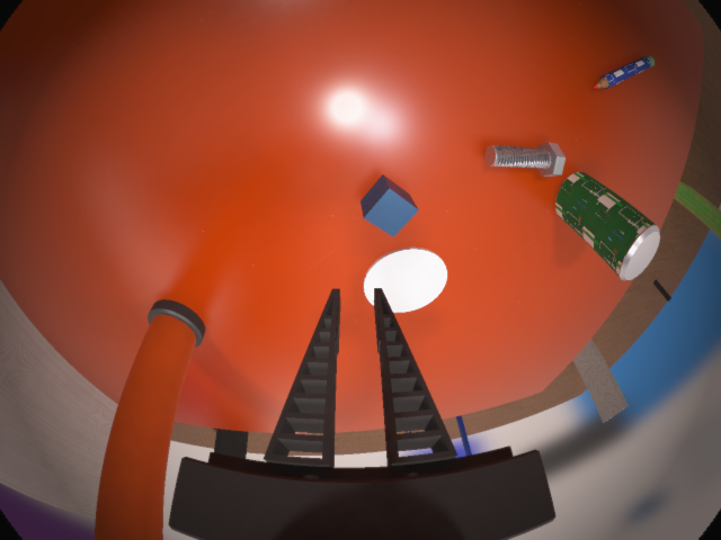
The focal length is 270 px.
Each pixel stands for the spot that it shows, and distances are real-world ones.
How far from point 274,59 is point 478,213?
23.6 cm

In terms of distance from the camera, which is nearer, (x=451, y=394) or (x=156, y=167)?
(x=156, y=167)

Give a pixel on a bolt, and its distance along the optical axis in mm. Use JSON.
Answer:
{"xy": [528, 158], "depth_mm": 195}

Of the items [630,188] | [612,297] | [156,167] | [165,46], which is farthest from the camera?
[612,297]

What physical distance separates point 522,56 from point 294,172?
0.761ft

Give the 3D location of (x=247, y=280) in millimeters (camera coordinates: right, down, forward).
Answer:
(-129, 12, 288)

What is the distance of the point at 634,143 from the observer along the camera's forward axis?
0.19m

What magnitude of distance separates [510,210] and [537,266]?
0.12 metres

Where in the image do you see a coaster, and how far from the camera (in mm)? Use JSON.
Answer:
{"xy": [407, 278], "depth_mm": 301}

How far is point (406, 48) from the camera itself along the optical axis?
0.507 feet

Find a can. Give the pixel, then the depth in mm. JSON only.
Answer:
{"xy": [607, 224], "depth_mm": 173}

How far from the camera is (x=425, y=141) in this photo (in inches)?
8.13

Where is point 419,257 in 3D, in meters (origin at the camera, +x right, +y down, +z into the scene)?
(0.063, -0.014, 0.282)

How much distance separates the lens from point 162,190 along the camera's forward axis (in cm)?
20.6

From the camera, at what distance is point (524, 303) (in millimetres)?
363

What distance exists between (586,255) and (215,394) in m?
0.74

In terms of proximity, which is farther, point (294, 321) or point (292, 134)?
point (294, 321)

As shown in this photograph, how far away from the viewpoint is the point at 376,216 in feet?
0.70

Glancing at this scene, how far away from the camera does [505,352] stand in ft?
1.51

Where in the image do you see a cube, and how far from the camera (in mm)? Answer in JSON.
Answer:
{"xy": [388, 206], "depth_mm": 209}

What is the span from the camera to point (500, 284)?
0.33 metres
